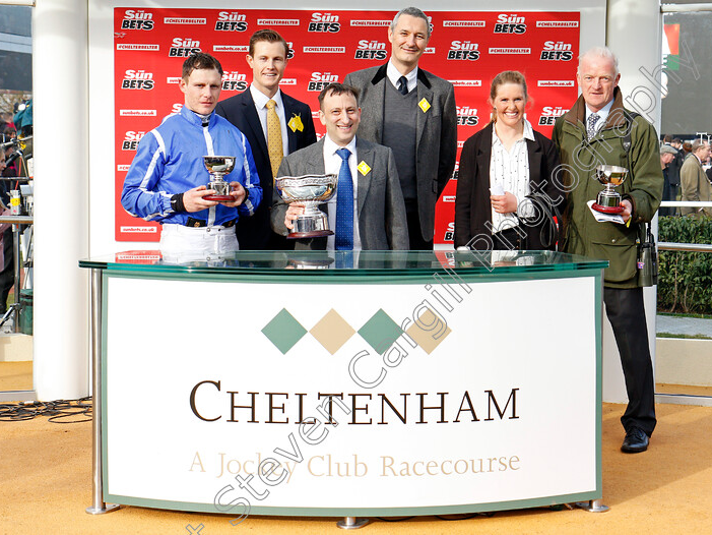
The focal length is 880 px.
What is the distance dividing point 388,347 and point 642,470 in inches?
72.6

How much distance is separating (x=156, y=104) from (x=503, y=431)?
12.4 feet

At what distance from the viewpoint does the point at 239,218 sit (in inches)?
199

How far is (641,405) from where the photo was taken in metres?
4.94

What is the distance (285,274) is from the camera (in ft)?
11.5

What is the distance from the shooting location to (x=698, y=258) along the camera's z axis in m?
6.46

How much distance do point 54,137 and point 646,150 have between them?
12.6ft

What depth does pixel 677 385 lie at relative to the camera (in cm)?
664

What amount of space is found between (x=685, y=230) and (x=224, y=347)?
13.6 feet

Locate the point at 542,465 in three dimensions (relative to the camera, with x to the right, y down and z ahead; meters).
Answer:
(0.78, 0.82, 3.66)

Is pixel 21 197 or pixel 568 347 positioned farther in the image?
pixel 21 197

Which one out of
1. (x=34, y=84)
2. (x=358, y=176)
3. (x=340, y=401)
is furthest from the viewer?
(x=34, y=84)

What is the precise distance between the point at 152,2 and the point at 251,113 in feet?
5.37

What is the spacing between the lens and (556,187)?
4837 millimetres

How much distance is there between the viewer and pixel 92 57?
6179 mm

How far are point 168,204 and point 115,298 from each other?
926 mm

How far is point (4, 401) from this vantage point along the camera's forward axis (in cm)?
613

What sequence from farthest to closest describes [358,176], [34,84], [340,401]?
[34,84] → [358,176] → [340,401]

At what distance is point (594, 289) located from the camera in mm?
3767

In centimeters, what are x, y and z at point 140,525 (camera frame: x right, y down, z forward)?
(-88, 106, 362)

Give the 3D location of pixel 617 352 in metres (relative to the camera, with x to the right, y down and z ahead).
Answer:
(1.87, 0.61, 6.28)

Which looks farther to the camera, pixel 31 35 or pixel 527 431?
pixel 31 35

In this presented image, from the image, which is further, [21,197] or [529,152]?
[21,197]
